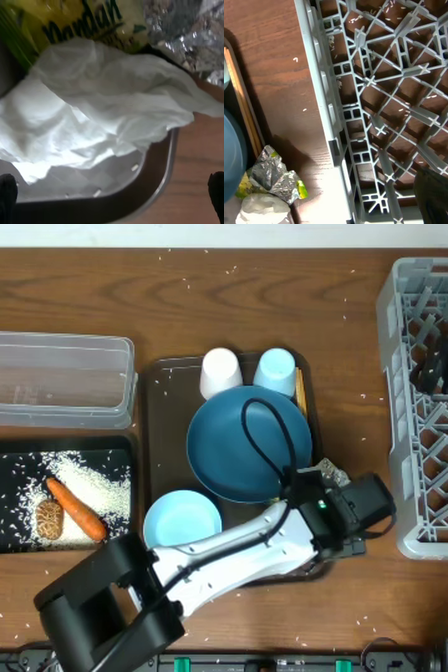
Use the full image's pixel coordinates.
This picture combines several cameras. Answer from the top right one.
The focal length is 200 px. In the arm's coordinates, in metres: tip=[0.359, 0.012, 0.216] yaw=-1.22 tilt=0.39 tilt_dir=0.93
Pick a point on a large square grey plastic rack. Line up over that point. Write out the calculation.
Large square grey plastic rack: pixel (413, 93)
Where the gripper would land: (340, 126)
Error right in the image ≈ 0.096 m
Error up in the image ≈ 0.041 m
Image right, in the arm's axes = (cos(yaw), sin(yaw)) = (cos(-1.22), sin(-1.22)) = (0.344, -0.939)
Image up, in the arm's axes = (-sin(yaw), cos(yaw)) = (0.939, 0.344)
Move = error right * image right + error up * image up = 0.096 * (0.344, -0.939) + 0.041 * (0.939, 0.344) = (0.072, -0.076) m
Target = tip + move = (0.359, 0.012) + (0.072, -0.076) = (0.431, -0.064) m
Length of the move = sqrt(0.072^2 + (-0.076)^2) = 0.105 m
Lined up already (within 0.02 m)? 0.105 >= 0.02, so no
